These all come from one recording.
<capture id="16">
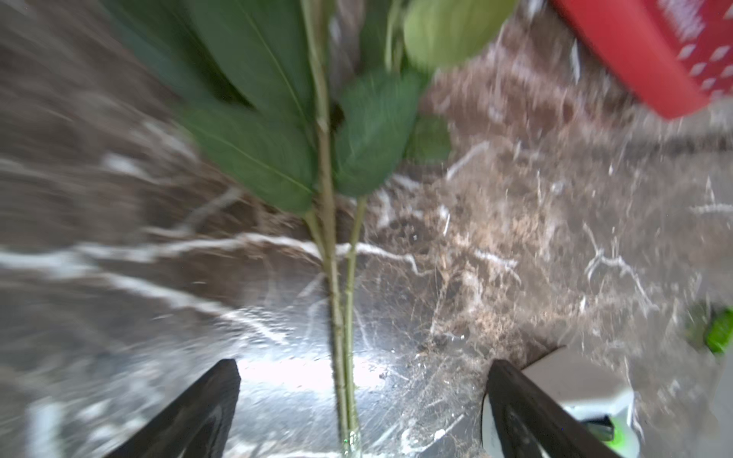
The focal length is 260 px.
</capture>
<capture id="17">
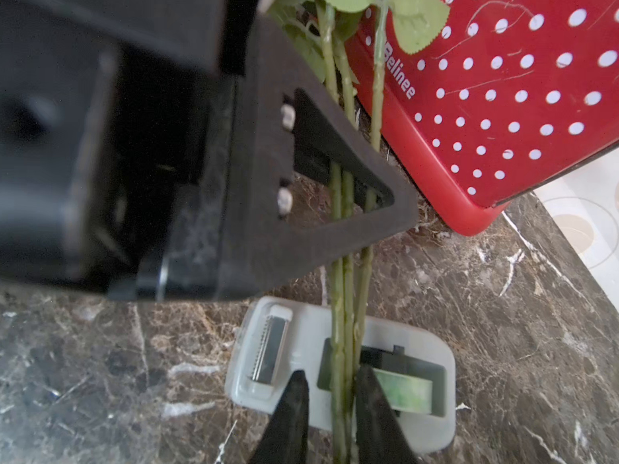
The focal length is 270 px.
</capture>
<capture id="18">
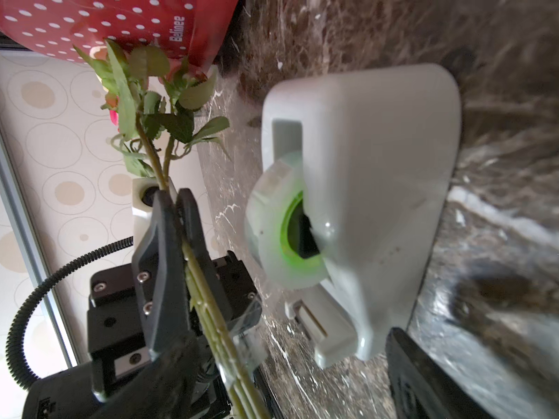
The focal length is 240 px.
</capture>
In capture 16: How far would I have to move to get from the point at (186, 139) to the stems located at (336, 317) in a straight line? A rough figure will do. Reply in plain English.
The distance of the point at (186, 139) from the stems located at (336, 317) is about 11 cm.
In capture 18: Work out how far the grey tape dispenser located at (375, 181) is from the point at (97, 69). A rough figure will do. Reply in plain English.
As the crow flies, the grey tape dispenser located at (375, 181) to the point at (97, 69) is 27 cm.
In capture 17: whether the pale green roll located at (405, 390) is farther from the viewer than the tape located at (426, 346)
No
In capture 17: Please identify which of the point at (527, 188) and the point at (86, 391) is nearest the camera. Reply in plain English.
From the camera's viewpoint, the closer of the point at (527, 188) and the point at (86, 391) is the point at (86, 391).
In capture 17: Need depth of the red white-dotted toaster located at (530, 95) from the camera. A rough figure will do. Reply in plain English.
In camera coordinates, the red white-dotted toaster located at (530, 95) has a depth of 15 cm.
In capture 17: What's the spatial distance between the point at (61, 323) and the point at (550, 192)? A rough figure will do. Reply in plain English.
The distance of the point at (61, 323) from the point at (550, 192) is about 50 cm.
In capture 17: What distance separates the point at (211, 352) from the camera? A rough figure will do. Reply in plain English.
The point at (211, 352) is at a depth of 15 cm.
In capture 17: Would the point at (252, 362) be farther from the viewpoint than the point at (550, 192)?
No
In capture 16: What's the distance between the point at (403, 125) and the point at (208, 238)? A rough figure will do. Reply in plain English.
A string stretched from the point at (403, 125) to the point at (208, 238) would measure 10 cm.
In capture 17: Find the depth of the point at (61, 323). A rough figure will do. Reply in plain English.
The range from the camera to the point at (61, 323) is 14 cm.
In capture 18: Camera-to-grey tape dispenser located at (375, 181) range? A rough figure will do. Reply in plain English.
As far as I can tell, the grey tape dispenser located at (375, 181) is 7 cm from the camera.
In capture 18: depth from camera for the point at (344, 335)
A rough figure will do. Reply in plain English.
The camera sees the point at (344, 335) at a depth of 11 cm.
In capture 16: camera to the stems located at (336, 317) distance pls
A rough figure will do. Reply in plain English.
The photo places the stems located at (336, 317) at a depth of 15 cm.
